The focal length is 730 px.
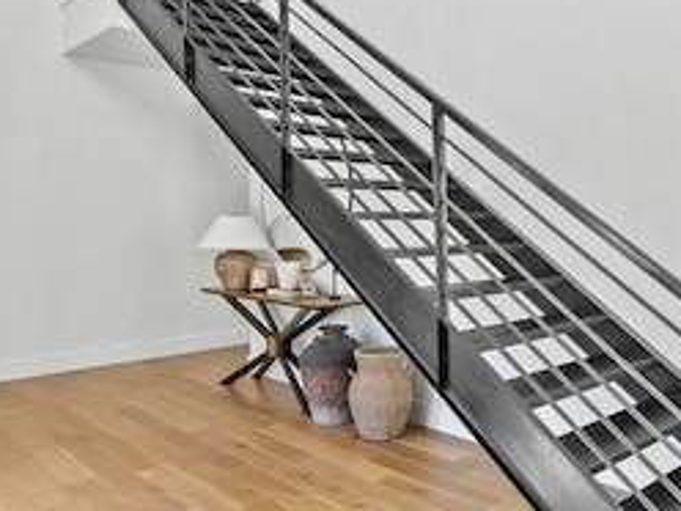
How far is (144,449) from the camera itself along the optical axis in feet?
13.6

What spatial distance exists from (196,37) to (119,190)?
8.33 ft

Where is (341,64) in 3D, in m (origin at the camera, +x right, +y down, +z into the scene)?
(0.04, -1.21, 4.65)

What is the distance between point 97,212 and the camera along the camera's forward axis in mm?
6309

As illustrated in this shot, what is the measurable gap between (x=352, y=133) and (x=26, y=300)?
3.19 meters

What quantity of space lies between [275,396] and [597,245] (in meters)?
2.61

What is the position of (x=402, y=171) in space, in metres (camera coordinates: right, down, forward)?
(0.35, -0.45, 3.84)

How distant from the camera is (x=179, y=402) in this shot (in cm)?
504

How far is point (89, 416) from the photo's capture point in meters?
4.84

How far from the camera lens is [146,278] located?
6560 mm

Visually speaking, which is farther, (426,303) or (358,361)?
(358,361)

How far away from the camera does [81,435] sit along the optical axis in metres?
4.46

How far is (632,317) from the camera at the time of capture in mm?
3081

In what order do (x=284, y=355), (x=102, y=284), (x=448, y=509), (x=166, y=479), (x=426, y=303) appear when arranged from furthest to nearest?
1. (x=102, y=284)
2. (x=284, y=355)
3. (x=166, y=479)
4. (x=448, y=509)
5. (x=426, y=303)

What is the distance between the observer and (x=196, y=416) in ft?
15.4

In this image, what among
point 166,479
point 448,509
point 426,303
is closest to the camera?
point 426,303

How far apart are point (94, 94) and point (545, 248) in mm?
4171

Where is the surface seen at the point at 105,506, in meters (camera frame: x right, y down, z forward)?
(-0.95, 1.06, 3.41)

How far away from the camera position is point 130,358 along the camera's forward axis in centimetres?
643

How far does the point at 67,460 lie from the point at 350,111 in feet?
7.64

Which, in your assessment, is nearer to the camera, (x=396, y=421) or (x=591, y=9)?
(x=591, y=9)

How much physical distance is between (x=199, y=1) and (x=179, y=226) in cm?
233

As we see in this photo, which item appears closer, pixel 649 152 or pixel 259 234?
pixel 649 152
